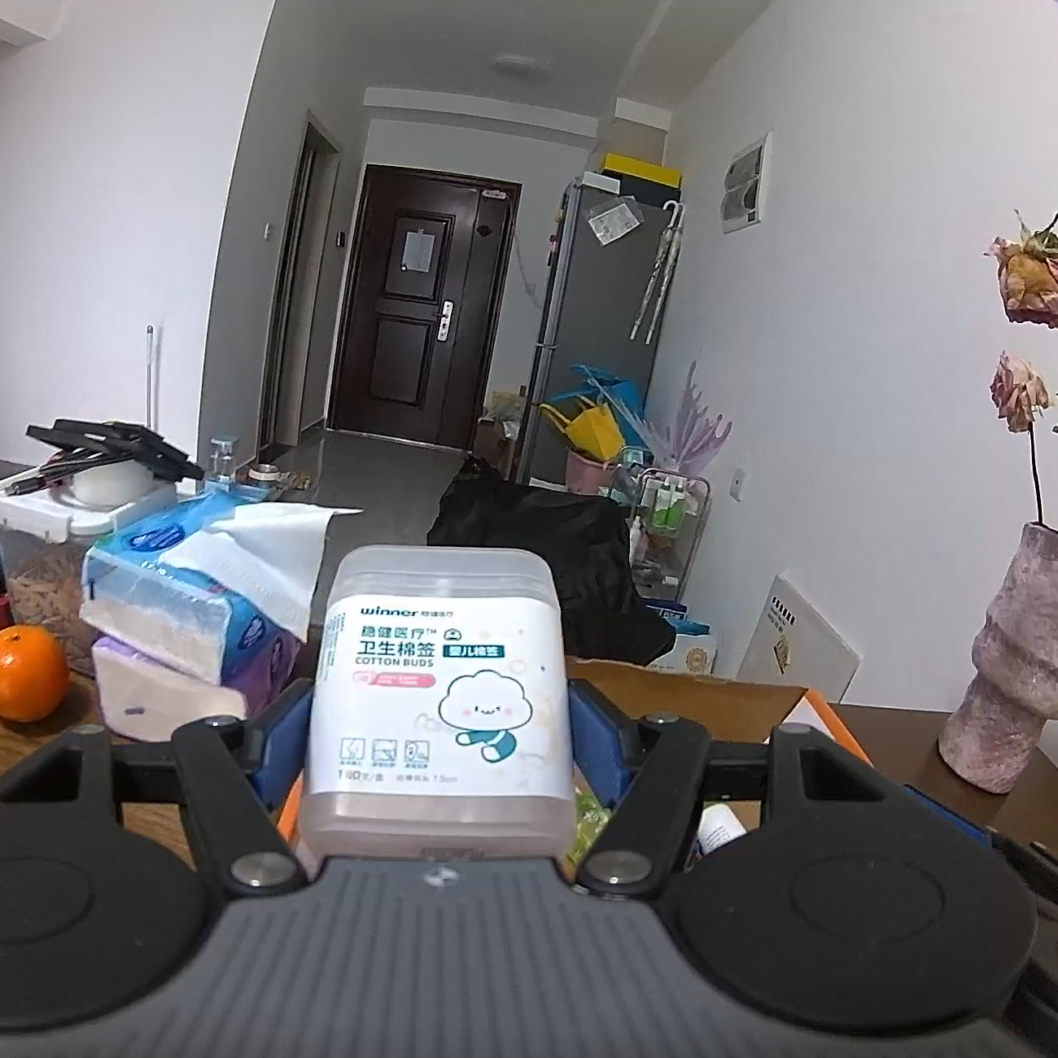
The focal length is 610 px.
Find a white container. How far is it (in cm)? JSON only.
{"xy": [439, 751], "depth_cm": 11.7}
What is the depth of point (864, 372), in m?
1.073
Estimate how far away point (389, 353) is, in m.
4.497
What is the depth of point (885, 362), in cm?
99.5
